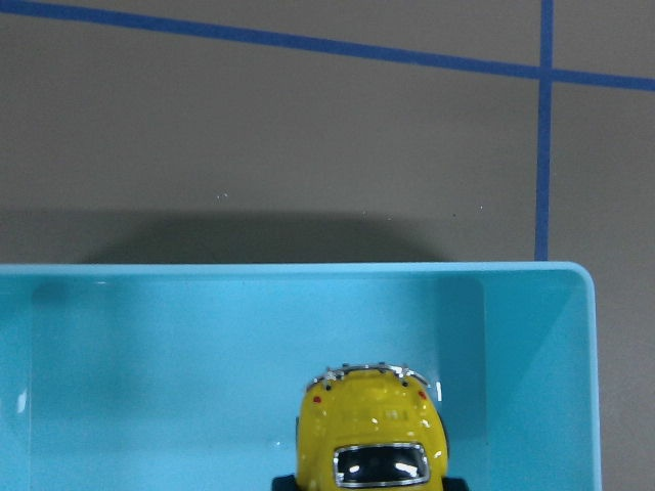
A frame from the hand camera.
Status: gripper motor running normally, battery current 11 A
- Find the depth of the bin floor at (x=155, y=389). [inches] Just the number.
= 12
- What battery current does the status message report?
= 11 A
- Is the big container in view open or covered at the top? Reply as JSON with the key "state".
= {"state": "open"}
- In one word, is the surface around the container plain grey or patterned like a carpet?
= Grey
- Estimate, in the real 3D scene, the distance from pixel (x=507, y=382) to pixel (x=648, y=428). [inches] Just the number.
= 5
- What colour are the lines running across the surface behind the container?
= Dark blue
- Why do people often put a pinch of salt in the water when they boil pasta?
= It seasons the pasta as it cooks.
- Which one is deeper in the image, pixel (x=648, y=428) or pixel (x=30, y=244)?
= pixel (x=648, y=428)
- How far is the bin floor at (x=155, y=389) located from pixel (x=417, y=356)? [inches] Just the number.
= 7
